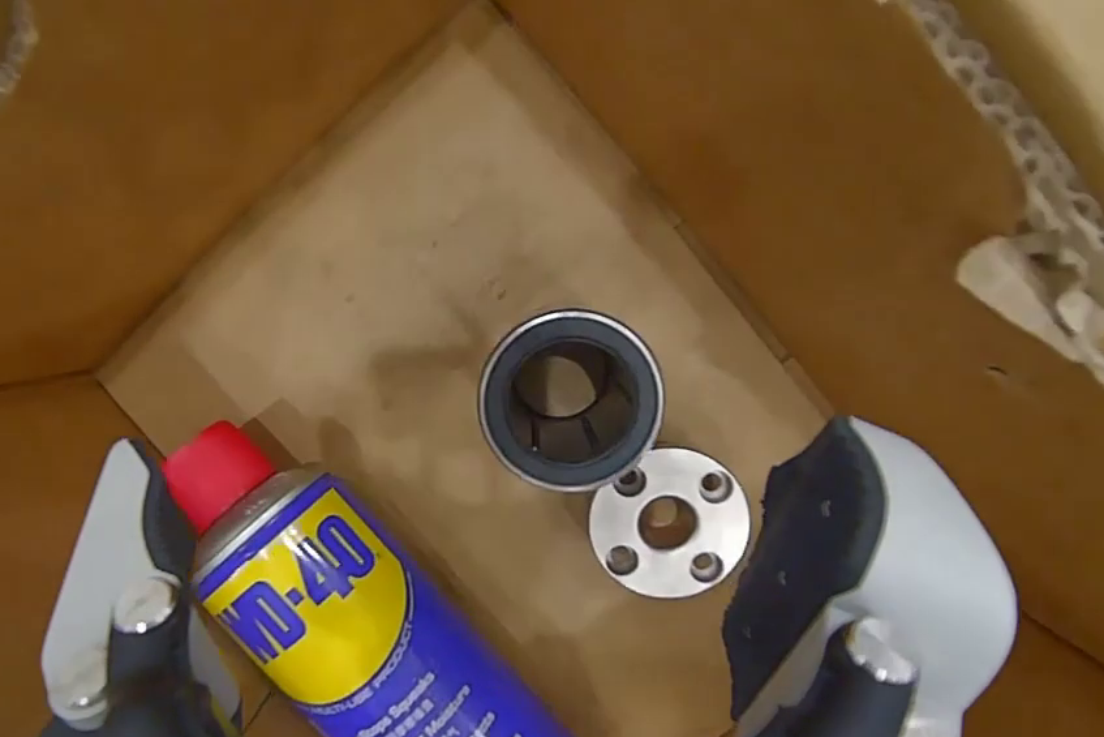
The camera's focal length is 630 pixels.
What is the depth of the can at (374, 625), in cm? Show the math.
Physical size ≈ 6.0 cm
Edge pixels: (291, 701), (428, 576)
Size in pixels = √((428 - 291)² + (701 - 576)²) = 185 px
Distance from the camera = focal length · physical size / size in pixels = 630 · 6.0 / 185 = 20.4 cm
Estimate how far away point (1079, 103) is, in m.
0.071
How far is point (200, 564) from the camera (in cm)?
20.7
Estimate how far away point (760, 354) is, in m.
0.229
